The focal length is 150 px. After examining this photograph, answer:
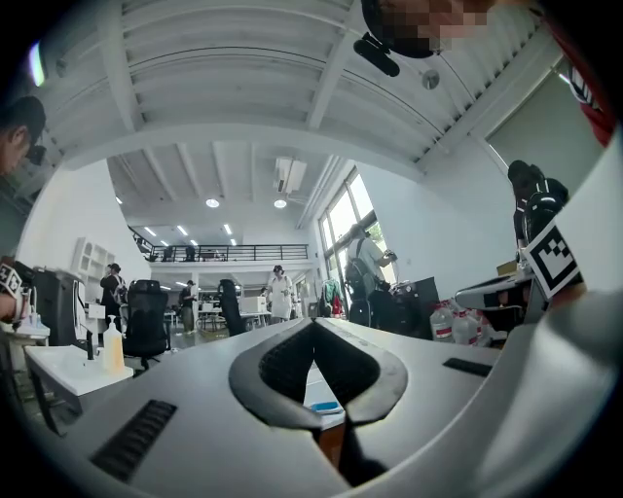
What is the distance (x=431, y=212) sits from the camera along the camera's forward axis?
6.668 ft

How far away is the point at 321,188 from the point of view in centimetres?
561.8

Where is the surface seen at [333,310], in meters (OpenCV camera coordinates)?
(0.748, 2.262, 4.869)

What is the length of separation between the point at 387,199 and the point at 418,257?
1.390 meters

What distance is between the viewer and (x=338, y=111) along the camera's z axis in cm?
129.7

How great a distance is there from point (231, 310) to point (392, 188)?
3.499 metres

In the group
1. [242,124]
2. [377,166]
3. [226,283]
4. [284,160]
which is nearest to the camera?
[242,124]

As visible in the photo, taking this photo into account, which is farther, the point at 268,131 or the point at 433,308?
the point at 433,308

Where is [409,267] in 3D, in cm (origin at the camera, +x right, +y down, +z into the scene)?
(184.2, 41.2, 247.7)

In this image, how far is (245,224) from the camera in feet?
23.047

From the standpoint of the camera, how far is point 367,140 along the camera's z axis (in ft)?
5.420

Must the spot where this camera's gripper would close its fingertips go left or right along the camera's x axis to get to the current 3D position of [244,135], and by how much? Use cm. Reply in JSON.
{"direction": "left", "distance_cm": 68.6}

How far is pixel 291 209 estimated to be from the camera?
7.825m

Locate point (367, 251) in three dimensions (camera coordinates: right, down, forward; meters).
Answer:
(0.604, 0.056, 1.545)

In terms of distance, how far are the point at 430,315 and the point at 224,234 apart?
7.886 metres

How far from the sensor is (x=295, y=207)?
771.9cm

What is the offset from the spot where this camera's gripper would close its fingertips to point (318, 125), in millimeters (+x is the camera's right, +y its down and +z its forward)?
(62, -1306, 1165)

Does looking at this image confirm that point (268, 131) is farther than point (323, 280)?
No

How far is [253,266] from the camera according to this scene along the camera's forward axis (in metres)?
6.455

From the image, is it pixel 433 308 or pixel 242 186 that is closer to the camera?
pixel 433 308

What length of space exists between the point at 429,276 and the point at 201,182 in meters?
8.761

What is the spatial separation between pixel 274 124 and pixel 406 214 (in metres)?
2.623

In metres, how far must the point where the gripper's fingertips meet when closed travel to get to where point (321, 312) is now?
5.843

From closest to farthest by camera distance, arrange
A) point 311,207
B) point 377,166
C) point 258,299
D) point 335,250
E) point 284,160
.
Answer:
point 377,166, point 258,299, point 284,160, point 335,250, point 311,207

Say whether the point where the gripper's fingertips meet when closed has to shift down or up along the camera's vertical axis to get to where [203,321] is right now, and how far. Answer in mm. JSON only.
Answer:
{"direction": "down", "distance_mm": 2852}

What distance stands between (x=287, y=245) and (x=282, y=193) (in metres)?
2.618

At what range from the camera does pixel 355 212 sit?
4.510 m
